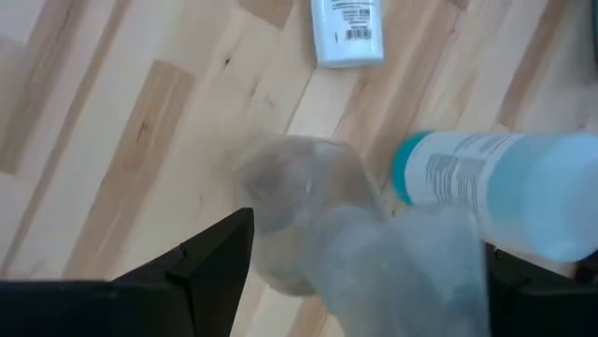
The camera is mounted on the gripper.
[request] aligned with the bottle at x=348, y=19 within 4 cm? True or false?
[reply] false
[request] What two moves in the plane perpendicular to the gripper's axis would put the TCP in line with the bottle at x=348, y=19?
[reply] 3.2 cm to the right and 8.6 cm up
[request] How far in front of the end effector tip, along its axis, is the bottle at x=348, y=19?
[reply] 19.7 cm
